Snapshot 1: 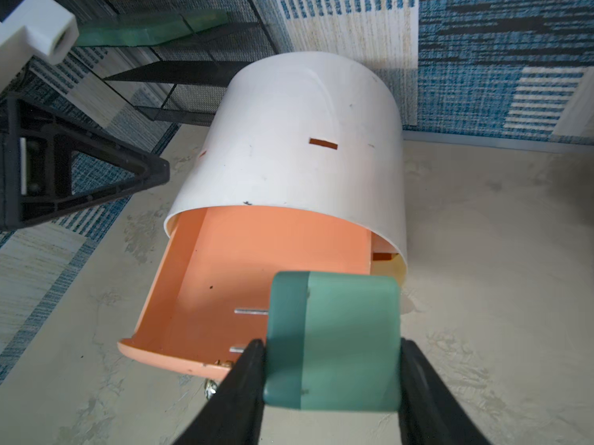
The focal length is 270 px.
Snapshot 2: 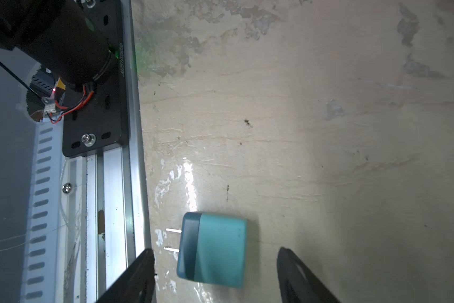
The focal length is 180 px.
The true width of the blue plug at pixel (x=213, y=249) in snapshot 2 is 4.5 centimetres.
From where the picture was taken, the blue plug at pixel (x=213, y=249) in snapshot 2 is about 12.0 centimetres away.
